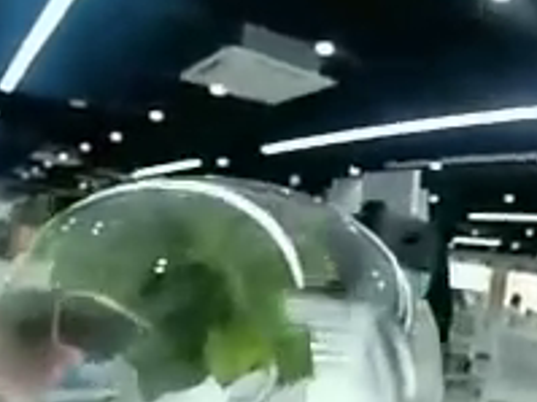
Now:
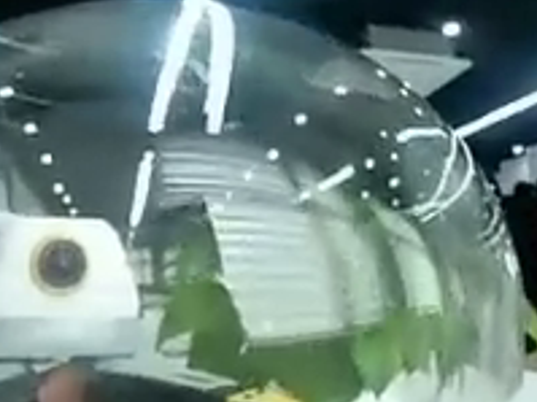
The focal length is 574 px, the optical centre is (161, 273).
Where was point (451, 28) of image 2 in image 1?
[325, 48]
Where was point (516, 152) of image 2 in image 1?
[353, 173]
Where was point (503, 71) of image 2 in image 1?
[363, 98]
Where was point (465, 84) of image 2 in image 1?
[321, 100]
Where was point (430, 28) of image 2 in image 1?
[304, 42]
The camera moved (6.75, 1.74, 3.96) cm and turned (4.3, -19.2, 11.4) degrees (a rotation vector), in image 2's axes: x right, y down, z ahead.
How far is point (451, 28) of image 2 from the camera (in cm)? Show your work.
Same point in image 1: (325, 48)
Lens distortion: too large to triangulate
Estimated depth ~ 327.7 cm
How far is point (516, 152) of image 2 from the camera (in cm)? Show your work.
Same point in image 1: (353, 173)
Lens distortion: too large to triangulate
Estimated depth ~ 435.3 cm
